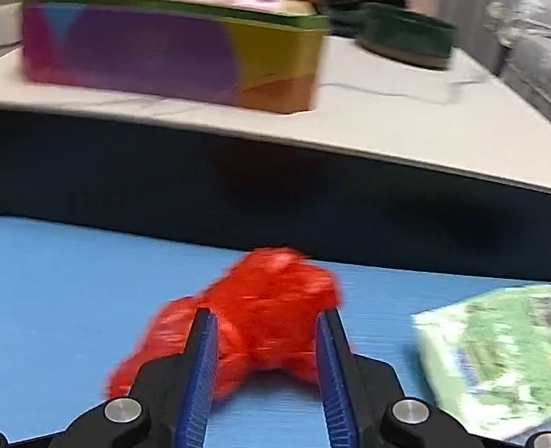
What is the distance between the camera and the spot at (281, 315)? Approx. 23.8 cm
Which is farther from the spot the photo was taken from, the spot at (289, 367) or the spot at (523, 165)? The spot at (523, 165)
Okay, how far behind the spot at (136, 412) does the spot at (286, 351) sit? Approx. 16.9 cm
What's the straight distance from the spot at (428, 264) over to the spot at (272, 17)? Approx. 22.0 cm
